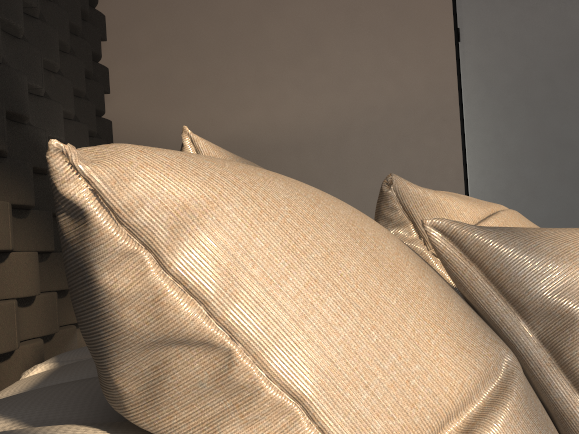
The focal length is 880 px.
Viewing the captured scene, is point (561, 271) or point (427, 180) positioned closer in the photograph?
point (561, 271)

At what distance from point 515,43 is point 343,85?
0.80 meters

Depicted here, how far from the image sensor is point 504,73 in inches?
149

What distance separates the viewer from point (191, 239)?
646 millimetres

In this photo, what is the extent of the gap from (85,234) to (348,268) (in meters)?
0.20

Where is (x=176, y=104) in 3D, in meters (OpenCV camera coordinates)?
(-0.44, -0.45, 3.69)

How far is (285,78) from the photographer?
146 inches

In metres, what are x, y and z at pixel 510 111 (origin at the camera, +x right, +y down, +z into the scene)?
(0.96, -0.47, 3.79)

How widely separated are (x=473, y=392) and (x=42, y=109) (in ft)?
6.25

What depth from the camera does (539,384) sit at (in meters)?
0.76

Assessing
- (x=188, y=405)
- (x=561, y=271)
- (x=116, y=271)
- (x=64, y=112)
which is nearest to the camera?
(x=116, y=271)

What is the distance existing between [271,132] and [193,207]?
121 inches

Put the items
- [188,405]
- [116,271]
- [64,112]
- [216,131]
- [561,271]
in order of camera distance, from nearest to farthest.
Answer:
[116,271]
[188,405]
[561,271]
[64,112]
[216,131]

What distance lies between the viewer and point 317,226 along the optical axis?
704mm

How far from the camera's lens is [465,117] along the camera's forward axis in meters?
3.78

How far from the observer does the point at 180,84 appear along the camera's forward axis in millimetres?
3698

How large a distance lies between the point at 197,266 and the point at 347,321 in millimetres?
121

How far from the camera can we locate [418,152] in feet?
12.2

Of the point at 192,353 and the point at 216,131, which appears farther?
the point at 216,131

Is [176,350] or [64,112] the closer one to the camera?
[176,350]

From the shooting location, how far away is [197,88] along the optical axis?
370 centimetres

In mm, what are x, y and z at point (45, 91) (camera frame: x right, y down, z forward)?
(-638, -335, 2541)

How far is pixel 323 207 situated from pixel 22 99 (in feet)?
4.95
